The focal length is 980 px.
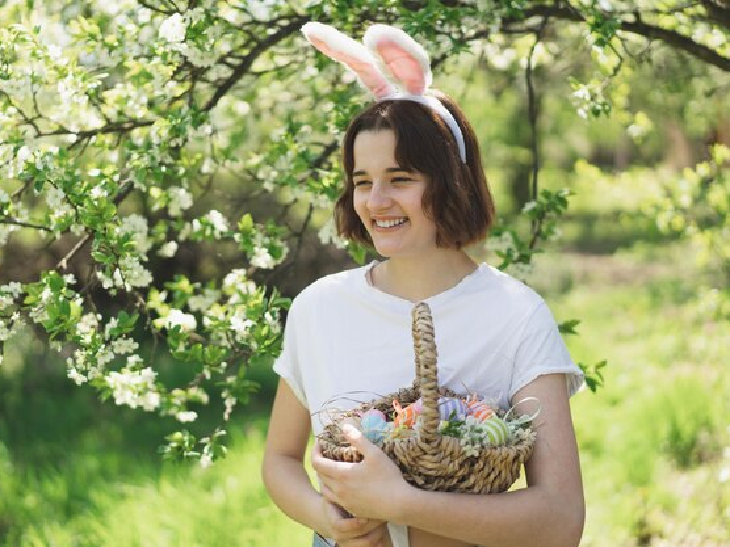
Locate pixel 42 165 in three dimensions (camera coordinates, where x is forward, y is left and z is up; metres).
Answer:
(2.30, 0.76, 0.25)

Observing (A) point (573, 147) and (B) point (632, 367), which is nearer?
(B) point (632, 367)

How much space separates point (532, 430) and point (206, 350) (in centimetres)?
97

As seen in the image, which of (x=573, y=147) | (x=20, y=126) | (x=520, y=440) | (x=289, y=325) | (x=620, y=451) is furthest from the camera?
(x=573, y=147)

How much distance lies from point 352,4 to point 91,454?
11.8ft

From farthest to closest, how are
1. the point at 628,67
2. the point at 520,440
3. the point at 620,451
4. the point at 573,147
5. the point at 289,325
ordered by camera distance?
the point at 573,147, the point at 620,451, the point at 628,67, the point at 289,325, the point at 520,440

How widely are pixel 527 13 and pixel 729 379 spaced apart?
2511mm

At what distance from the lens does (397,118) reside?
1941 millimetres

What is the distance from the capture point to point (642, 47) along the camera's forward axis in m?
4.19

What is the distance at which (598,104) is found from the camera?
260 cm

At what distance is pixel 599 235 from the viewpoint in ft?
52.6

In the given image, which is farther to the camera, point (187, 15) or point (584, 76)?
point (584, 76)

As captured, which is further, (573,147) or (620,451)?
(573,147)

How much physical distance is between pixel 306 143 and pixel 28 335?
4.83 metres

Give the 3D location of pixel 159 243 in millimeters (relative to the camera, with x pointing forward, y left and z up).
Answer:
(2917, 614, 90)

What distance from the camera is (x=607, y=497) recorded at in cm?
418

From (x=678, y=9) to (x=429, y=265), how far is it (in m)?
1.20

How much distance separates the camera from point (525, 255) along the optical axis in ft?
8.73

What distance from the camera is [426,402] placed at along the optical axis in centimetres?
153

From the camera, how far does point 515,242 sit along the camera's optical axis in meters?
2.68

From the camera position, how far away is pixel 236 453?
4730 mm

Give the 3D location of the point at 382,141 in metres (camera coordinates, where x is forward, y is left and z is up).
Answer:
(1.94, -0.04, 0.26)

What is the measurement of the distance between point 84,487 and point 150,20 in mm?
2613
